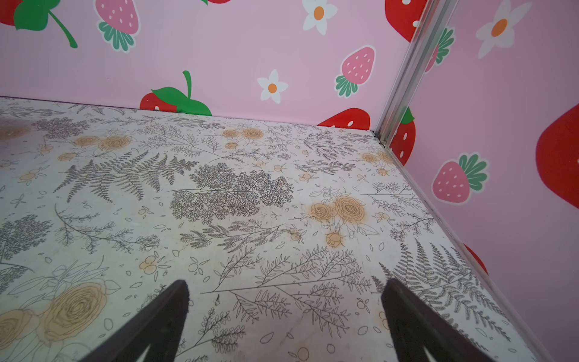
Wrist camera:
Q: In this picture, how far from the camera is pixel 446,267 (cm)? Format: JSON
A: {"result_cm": 22.7}
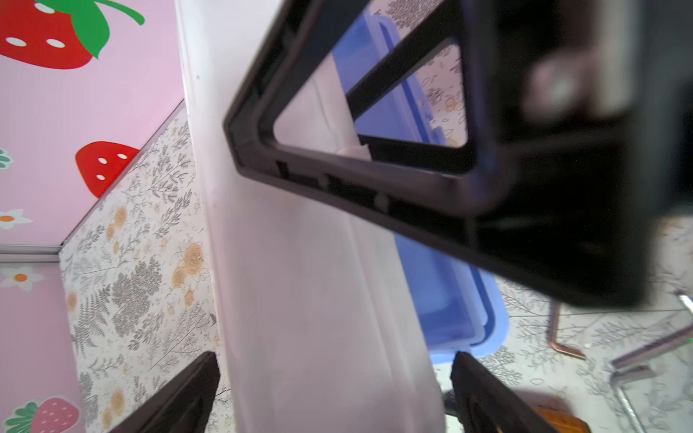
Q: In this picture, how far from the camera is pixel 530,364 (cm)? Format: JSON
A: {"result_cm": 20.3}
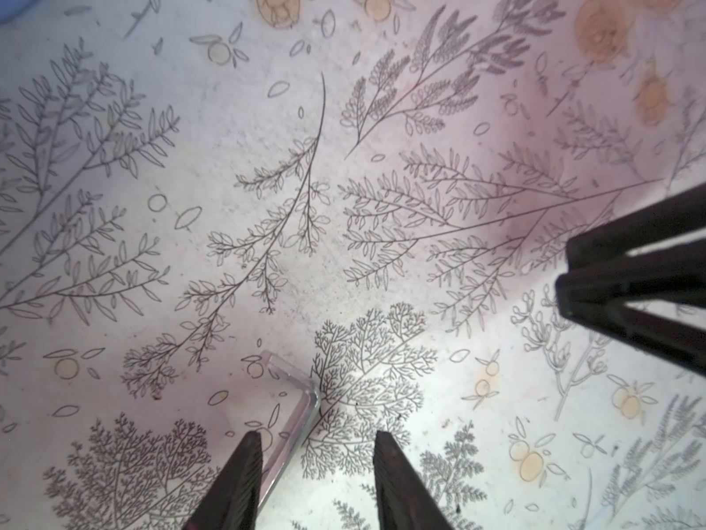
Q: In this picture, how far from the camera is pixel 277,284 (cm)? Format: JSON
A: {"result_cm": 11.0}
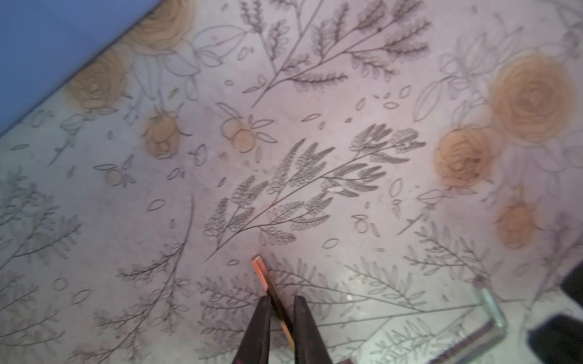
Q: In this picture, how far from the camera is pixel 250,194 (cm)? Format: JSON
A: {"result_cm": 9.6}
